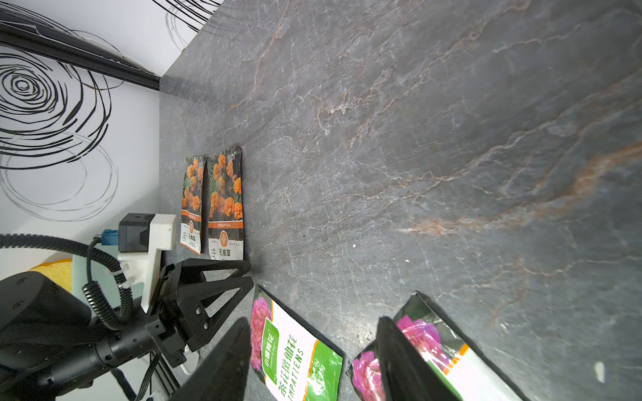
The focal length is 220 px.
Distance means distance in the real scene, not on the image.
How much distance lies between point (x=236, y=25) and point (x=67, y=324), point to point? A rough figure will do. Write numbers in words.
Forty centimetres.

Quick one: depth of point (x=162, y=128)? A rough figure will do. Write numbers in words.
Sixty centimetres.

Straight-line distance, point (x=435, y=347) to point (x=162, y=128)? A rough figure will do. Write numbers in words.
Seventy-two centimetres.

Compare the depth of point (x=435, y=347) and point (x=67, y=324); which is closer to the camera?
Point (x=435, y=347).

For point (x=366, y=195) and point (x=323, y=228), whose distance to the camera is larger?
Point (x=323, y=228).

